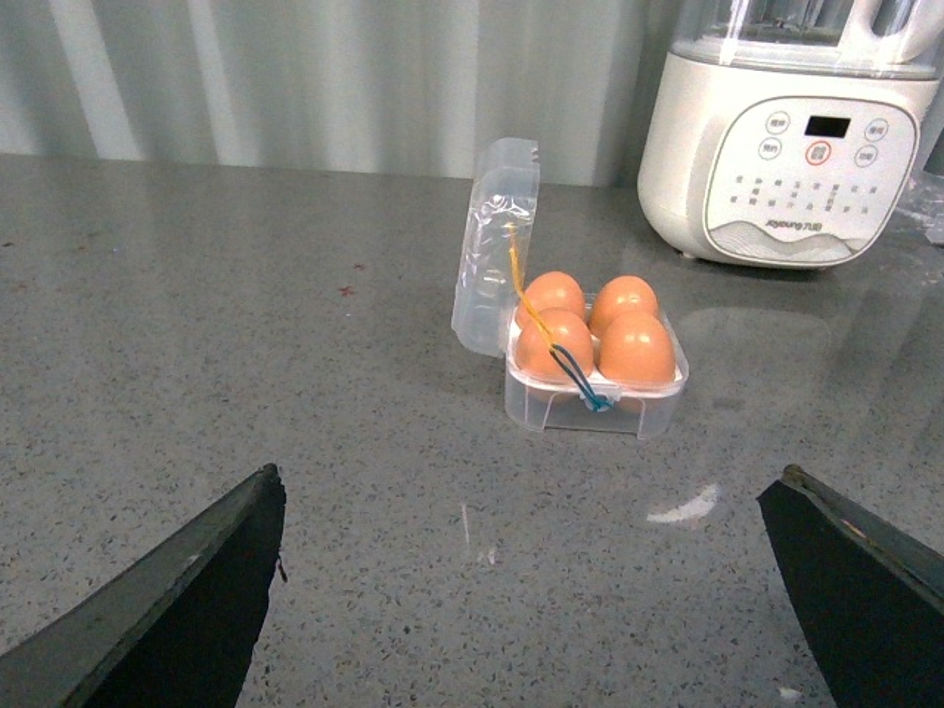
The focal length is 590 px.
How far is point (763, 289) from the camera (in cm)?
50.6
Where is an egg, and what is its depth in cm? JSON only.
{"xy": [627, 294], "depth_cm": 34.7}
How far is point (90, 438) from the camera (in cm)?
30.5
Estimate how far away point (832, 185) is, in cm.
46.7
